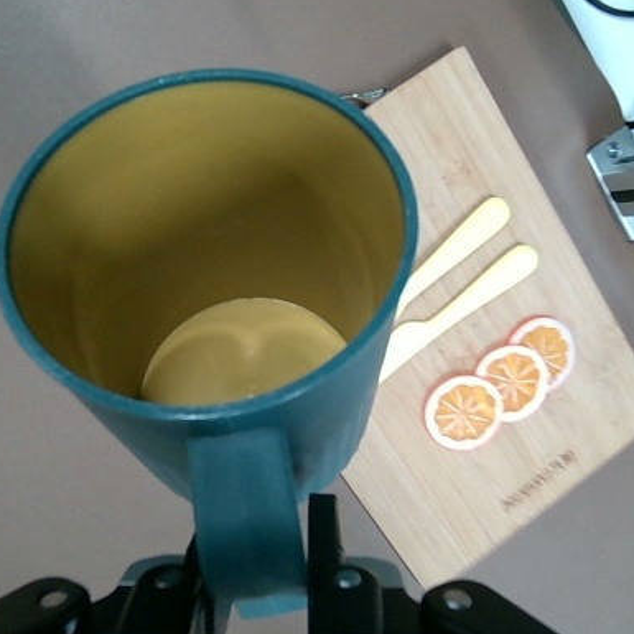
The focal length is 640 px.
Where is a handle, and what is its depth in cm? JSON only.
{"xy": [242, 484], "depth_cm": 10.8}
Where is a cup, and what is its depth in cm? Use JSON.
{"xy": [205, 241], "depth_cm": 18.0}
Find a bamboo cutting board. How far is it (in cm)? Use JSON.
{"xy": [443, 504], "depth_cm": 47.8}
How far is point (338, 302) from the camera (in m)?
0.192
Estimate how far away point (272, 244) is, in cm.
18.4
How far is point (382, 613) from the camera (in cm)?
11.1
